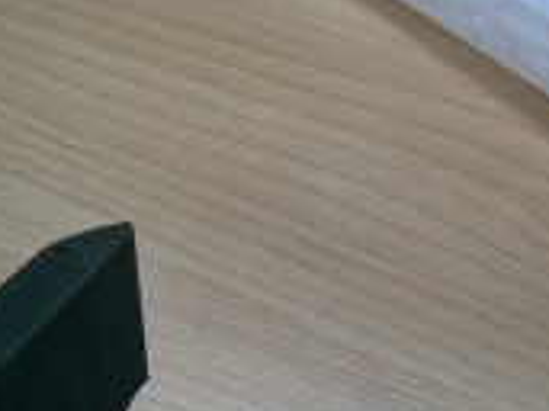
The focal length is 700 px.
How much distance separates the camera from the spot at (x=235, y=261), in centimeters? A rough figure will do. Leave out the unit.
16
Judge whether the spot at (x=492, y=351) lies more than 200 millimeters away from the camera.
no
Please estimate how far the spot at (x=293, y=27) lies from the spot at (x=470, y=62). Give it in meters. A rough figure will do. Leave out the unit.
0.06
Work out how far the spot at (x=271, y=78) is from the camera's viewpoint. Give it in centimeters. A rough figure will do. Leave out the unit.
21
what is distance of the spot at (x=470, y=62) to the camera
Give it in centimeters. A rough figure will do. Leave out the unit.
21
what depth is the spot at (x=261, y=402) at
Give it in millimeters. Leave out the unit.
138
